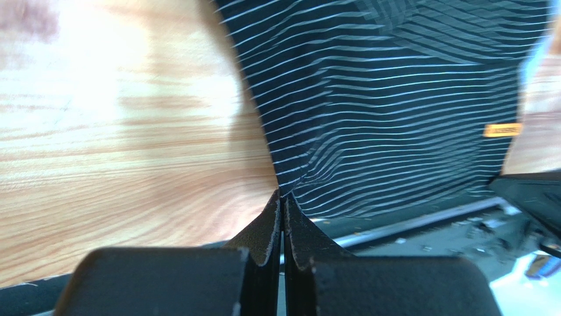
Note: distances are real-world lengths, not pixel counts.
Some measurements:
range the spot at pixel (348, 144) to the spot at pixel (62, 136):
15 cm
the spot at pixel (384, 177) distance from lens:
21 cm
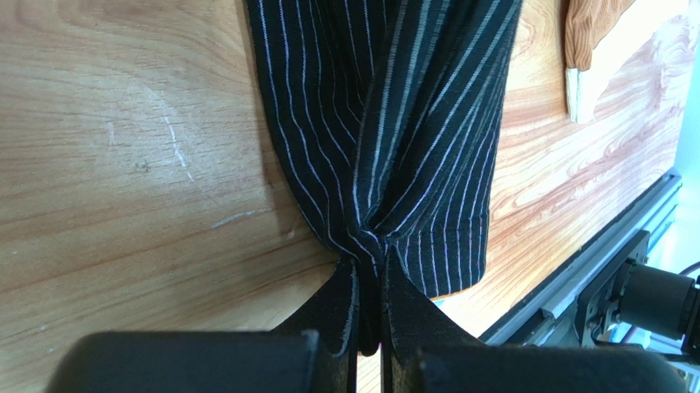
range the spot at pixel (475, 69) to the spot at pixel (475, 133):
3 cm
the spot at pixel (475, 69) distance from lens:
13 cm
